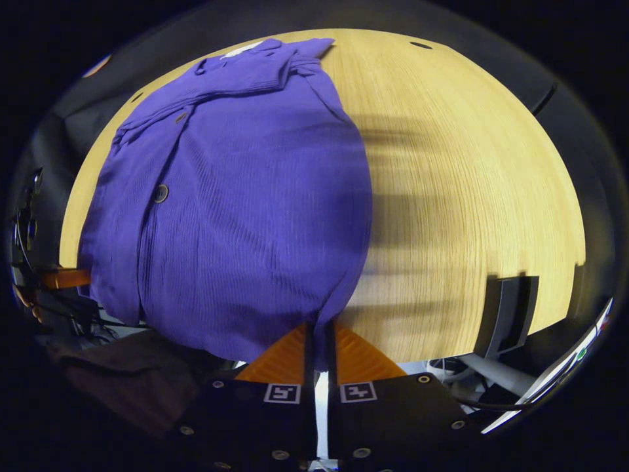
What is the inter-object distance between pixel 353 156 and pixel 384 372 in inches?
6.19

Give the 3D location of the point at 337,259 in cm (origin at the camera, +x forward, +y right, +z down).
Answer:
(13.2, 1.5, 1.7)

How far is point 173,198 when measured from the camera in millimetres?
153

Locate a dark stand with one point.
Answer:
(508,314)

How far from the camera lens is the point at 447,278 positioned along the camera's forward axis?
0.124 m

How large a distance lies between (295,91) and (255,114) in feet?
0.175

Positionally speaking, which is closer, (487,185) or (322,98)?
(487,185)

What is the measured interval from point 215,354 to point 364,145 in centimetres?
22.4

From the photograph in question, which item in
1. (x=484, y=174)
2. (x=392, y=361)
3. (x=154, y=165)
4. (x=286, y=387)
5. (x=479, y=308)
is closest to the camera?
(x=286, y=387)

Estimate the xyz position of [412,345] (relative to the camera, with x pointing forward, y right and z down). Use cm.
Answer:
(11.8, 6.9, 8.6)

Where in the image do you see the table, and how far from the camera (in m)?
(469, 197), 0.133 m

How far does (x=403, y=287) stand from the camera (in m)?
0.128

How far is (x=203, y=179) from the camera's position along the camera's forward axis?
0.153m

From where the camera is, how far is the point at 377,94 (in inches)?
6.59

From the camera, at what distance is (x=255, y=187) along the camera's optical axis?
0.486ft

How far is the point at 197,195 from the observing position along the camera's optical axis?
150 mm

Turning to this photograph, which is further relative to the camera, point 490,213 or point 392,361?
point 490,213

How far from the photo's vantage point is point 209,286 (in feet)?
0.442

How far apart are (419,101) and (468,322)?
241 mm
